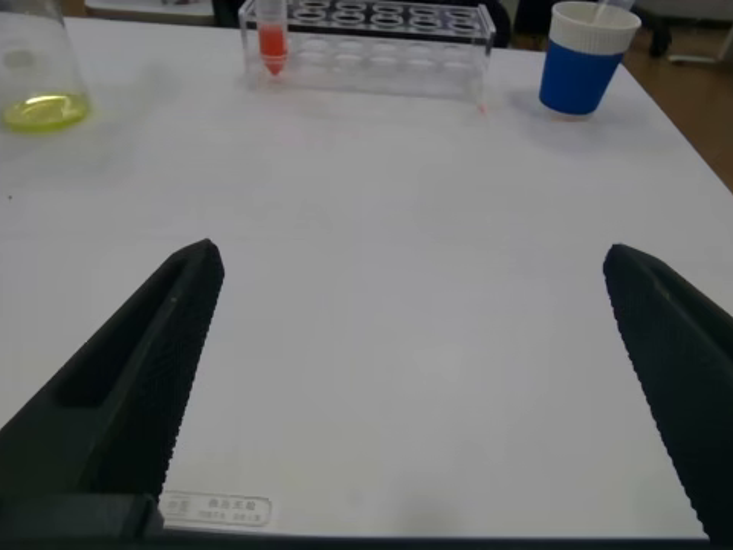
Compute the depth of the spot at column 645, row 43 in camera coordinates.

The z-distance from the camera to the spot at column 645, row 43 is 111.7 inches.

How far does the spot at column 555, row 286 lie from the point of view of this shot?

The distance from the camera to the spot at column 555, row 286 is 12.4 inches.

closest to cam between the spot at column 519, row 153 and the spot at column 185, row 477?

From the camera's viewpoint, the closer of the spot at column 519, row 153 and the spot at column 185, row 477 is the spot at column 185, row 477.

In terms of distance to the camera, which is greater: the spot at column 519, row 199 or the spot at column 327, row 106?

Seen from the camera, of the spot at column 519, row 199 and the spot at column 327, row 106 the further one is the spot at column 327, row 106.

From this vantage point, how far off is the spot at column 280, row 40?

The distance between the lens and the spot at column 280, row 40 is 19.0 inches.

